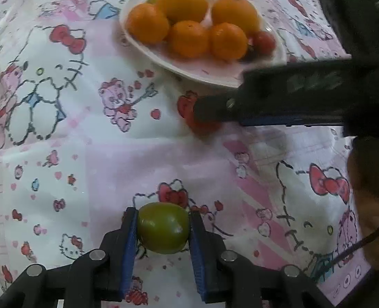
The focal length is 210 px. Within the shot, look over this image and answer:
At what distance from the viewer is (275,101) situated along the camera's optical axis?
84 mm

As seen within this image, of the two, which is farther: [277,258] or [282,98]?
[277,258]

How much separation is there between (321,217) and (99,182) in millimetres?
193

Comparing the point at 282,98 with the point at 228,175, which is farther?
the point at 228,175

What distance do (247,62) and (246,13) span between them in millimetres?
62

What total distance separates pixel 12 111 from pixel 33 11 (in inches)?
5.82

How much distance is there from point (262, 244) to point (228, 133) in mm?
101

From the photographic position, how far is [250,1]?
0.929 ft

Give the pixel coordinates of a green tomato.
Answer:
(162, 232)

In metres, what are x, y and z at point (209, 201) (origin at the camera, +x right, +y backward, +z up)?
(0.016, -0.160, -0.037)

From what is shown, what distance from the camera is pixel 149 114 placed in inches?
6.78

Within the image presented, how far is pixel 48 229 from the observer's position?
111 mm

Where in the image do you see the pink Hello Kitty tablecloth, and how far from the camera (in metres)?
(58, 148), 0.131 metres

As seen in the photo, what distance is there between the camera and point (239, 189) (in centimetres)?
17.2

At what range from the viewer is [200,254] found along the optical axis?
0.082 m

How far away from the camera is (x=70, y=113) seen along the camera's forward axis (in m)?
0.145

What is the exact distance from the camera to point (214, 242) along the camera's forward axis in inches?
3.54

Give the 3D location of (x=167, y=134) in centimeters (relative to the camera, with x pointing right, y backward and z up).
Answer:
(-1.8, -17.1, 1.6)

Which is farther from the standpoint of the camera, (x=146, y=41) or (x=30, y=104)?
(x=146, y=41)
